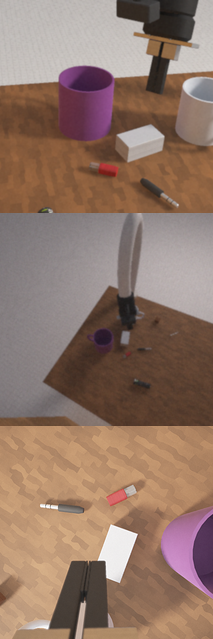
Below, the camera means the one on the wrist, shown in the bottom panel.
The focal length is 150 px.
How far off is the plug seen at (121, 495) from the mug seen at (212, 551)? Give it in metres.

0.15 metres

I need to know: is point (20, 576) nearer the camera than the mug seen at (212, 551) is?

no

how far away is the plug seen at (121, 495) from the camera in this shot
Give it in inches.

8 inches

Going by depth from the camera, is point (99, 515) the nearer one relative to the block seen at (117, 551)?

no

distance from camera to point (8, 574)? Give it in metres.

0.24 metres

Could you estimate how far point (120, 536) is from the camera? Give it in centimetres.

20 centimetres

